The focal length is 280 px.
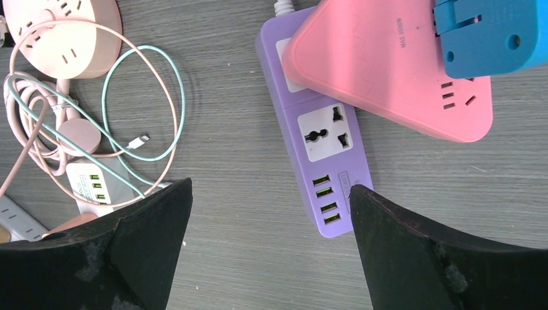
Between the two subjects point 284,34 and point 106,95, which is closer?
point 284,34

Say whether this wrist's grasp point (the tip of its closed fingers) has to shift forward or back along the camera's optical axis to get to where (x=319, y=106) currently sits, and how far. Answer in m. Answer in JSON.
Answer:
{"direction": "forward", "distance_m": 0.039}

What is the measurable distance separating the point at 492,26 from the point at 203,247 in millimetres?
302

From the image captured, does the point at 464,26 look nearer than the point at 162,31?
Yes

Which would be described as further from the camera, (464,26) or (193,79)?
(193,79)

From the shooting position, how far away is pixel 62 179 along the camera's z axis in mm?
339

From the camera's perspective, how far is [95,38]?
0.230 metres

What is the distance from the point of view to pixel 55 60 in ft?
0.816

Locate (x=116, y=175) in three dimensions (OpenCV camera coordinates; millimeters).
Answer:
(-157, 20, 275)

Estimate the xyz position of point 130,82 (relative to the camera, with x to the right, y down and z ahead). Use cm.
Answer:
(-14.0, -7.1, 26.8)

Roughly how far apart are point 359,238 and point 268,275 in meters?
0.193

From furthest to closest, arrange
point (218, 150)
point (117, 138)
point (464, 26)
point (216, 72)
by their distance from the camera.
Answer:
1. point (117, 138)
2. point (218, 150)
3. point (216, 72)
4. point (464, 26)

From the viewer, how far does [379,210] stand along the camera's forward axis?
10.6 centimetres

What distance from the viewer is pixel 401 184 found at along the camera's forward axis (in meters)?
0.227

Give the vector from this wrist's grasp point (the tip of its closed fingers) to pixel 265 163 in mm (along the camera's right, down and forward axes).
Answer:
(-6, -10, 106)

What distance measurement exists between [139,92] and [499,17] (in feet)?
0.895

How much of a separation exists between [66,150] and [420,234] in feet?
1.053

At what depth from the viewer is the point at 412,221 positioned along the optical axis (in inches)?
3.57

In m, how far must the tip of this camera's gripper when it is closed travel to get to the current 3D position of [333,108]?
0.081

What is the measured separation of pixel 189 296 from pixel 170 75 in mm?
263

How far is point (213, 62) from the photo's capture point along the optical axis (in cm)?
23.9

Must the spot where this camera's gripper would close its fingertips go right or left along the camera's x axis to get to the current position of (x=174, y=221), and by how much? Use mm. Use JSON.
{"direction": "left", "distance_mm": 42}

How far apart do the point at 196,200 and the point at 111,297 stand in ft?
0.715

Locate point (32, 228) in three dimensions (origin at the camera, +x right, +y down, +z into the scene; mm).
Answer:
(-307, 92, 349)

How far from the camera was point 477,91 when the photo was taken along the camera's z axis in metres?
0.166

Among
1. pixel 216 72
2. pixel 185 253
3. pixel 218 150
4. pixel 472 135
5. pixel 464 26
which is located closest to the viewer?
pixel 464 26

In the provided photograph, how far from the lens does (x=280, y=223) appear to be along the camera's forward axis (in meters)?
0.272
